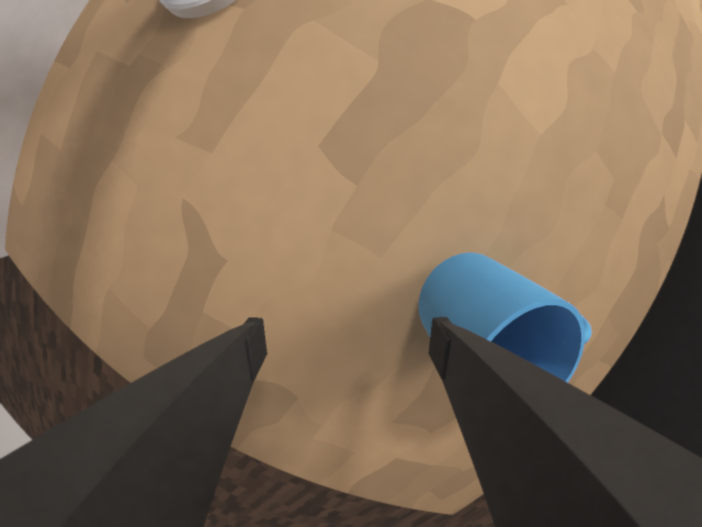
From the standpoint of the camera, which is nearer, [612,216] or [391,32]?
[391,32]

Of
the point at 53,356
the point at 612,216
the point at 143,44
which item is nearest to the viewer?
the point at 143,44

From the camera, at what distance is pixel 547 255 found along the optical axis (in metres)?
0.212

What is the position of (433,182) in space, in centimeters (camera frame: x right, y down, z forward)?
(5.9, -5.7, 19.6)

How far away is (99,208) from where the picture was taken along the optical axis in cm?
19.1

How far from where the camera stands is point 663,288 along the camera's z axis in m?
0.374

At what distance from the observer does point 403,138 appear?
0.188 metres

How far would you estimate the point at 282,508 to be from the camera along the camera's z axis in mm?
1572

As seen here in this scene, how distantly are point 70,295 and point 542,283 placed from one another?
1.542ft

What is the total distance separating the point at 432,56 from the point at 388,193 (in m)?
0.111

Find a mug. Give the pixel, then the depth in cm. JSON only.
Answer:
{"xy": [500, 300], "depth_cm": 13.0}

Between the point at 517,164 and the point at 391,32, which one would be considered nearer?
the point at 391,32

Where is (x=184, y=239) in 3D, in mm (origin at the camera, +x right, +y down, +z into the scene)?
(-129, -18, 202)

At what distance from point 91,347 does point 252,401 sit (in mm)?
202

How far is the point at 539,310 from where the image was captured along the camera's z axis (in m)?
0.166

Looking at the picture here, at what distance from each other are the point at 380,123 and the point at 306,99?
5.4 cm

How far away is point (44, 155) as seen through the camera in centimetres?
17.1

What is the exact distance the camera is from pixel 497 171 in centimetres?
19.4
